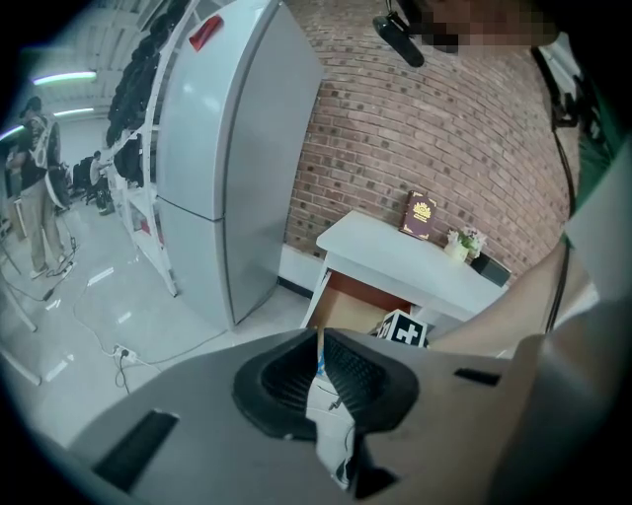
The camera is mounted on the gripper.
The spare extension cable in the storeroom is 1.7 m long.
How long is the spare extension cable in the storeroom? 1.7 m
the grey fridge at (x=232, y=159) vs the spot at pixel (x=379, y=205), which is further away Probably the spot at pixel (x=379, y=205).
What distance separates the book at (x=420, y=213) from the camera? 26 in, roughly.
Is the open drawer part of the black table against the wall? No, the table with the open drawer is white.
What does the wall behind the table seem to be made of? Reddish-brown bricks
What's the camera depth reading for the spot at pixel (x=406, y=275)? Close to 13 in.
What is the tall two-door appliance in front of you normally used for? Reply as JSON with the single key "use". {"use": "keeping food and drinks cold"}
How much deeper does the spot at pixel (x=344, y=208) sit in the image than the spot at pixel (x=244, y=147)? 18 in.
